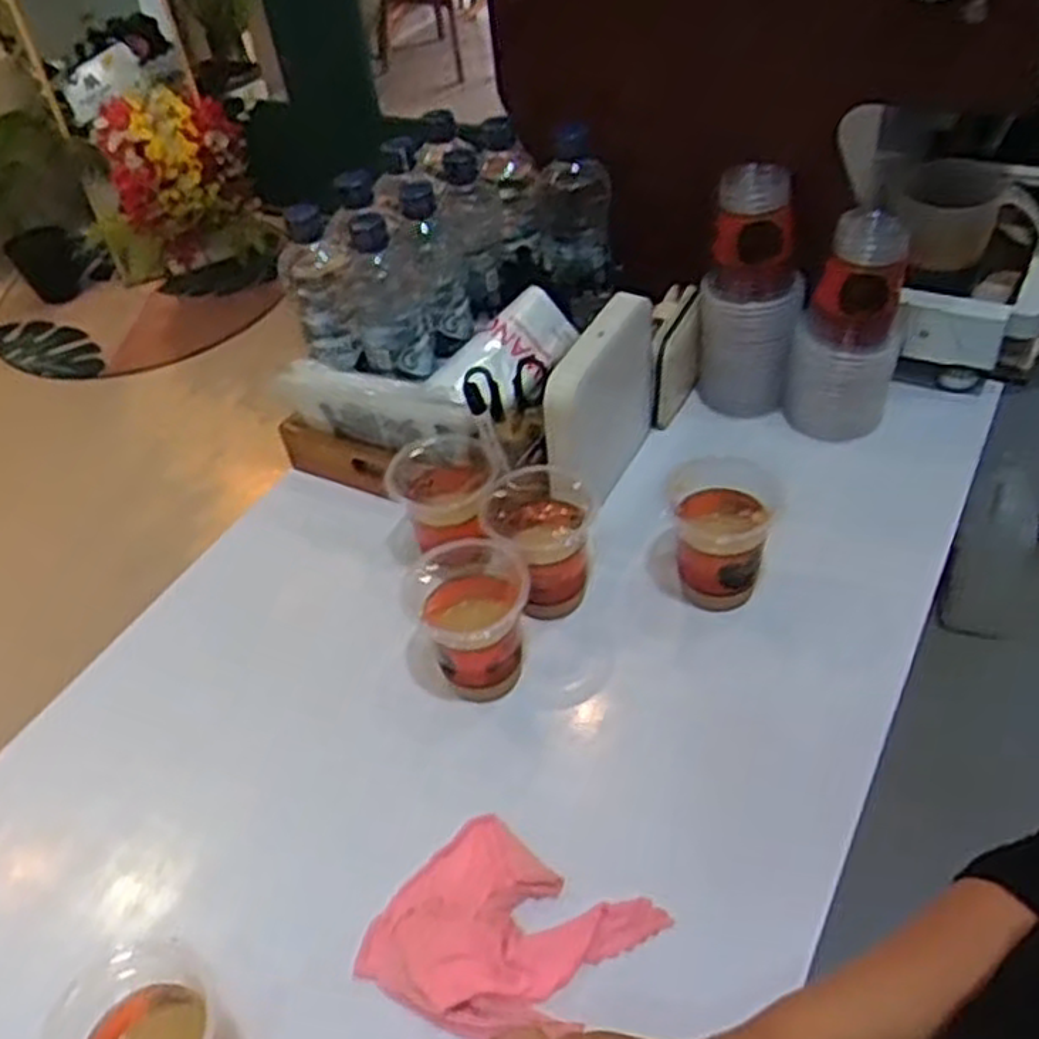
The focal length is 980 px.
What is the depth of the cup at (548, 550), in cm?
77.0
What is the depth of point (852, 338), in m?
0.83
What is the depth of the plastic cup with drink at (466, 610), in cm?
72.6
